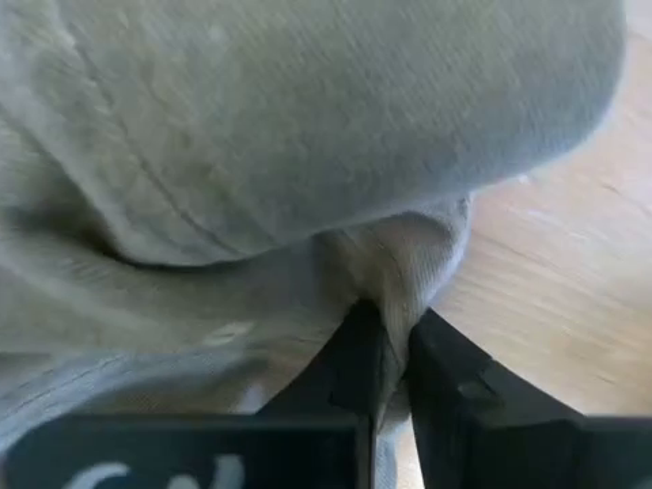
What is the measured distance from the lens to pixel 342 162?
82 mm

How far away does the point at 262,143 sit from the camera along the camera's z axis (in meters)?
0.081

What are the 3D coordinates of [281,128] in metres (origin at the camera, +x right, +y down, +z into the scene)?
(-0.008, -0.021, 0.079)

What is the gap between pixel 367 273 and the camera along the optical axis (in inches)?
3.98

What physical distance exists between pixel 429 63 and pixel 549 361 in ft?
0.262

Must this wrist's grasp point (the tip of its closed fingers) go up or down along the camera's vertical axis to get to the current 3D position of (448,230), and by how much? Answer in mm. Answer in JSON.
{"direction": "up", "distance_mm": 22}

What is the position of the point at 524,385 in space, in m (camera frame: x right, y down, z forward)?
(0.028, 0.020, 0.061)

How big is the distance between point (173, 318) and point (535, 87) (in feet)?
0.283

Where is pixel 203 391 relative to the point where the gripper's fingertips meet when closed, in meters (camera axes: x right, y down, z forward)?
(-0.049, 0.019, 0.005)

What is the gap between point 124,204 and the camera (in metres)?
0.087

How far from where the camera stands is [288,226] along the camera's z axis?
0.293ft

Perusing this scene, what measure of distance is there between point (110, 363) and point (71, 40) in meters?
0.071

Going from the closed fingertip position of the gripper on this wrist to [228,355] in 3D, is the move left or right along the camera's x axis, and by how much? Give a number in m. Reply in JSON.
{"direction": "left", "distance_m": 0.042}

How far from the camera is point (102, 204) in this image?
0.088m

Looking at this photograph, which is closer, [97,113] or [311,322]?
[97,113]

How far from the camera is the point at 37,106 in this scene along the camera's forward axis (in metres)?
0.079

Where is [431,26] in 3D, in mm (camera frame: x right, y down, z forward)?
(17, -36, 71)

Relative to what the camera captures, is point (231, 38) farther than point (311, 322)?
No

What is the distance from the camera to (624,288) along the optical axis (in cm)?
9.6

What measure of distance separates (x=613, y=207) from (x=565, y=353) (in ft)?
0.129

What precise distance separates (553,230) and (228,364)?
8.3 cm

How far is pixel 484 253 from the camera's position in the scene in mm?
97

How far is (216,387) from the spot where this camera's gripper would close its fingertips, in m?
0.049

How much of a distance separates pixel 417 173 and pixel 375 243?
0.022 meters
